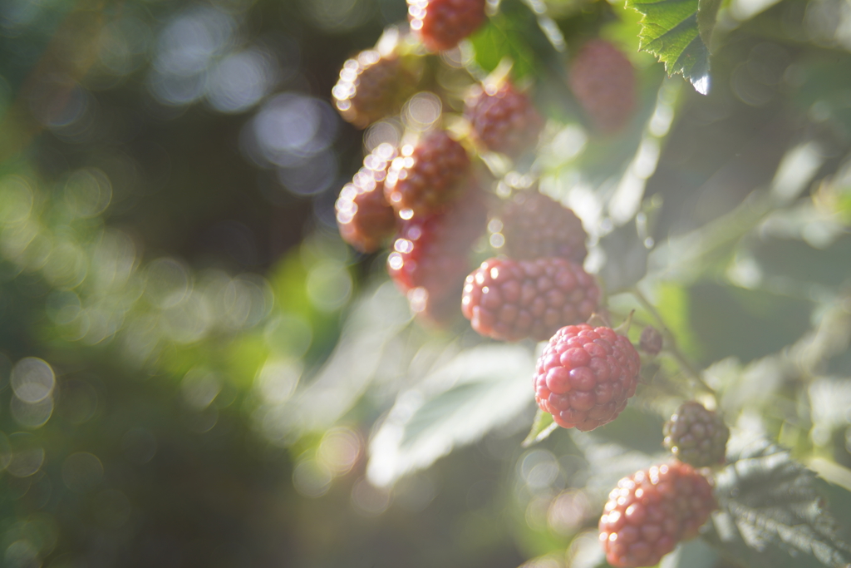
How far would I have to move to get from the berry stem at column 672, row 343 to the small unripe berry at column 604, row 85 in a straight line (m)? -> ~0.051 meters.
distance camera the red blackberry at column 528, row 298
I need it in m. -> ~0.112 meters.
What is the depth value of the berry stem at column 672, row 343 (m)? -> ~0.118 meters.
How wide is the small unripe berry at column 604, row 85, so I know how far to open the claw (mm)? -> ~12 millimeters.
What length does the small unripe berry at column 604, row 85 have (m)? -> ~0.018 meters.
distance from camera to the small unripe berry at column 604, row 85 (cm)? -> ~13.3 centimeters.
